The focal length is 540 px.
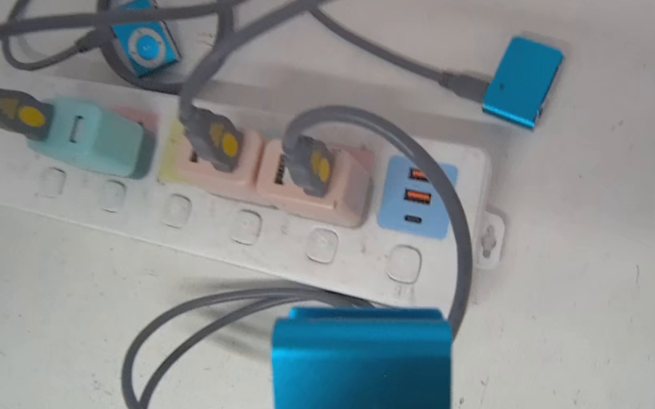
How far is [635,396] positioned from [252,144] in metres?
0.207

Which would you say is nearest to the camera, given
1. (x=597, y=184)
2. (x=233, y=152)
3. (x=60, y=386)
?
(x=233, y=152)

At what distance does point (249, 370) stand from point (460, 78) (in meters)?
0.186

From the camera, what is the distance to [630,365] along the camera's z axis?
10.00 inches

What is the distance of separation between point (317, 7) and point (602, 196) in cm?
18.8

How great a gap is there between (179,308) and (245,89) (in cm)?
12.6

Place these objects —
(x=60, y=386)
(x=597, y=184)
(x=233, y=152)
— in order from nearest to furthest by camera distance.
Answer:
(x=233, y=152) < (x=597, y=184) < (x=60, y=386)

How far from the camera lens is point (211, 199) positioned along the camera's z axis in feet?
0.946

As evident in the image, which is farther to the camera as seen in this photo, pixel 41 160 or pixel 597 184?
pixel 41 160

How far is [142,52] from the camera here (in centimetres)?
33.3

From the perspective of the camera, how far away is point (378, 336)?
0.090 metres

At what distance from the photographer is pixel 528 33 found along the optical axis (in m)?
0.291

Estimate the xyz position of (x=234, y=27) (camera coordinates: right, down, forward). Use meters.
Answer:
(-0.058, -0.106, 0.335)

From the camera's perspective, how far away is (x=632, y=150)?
0.883ft

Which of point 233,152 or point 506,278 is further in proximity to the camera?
point 506,278

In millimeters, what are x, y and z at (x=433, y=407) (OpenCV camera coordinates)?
(18, 31, 90)

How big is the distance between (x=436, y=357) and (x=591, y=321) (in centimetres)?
20.4

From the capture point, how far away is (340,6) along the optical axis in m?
0.319

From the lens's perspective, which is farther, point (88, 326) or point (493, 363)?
point (88, 326)

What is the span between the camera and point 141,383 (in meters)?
0.306

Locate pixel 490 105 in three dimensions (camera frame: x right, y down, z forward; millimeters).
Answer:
(86, -49, 278)

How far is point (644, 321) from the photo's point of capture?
256 mm

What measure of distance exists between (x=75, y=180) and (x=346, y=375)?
0.900 ft
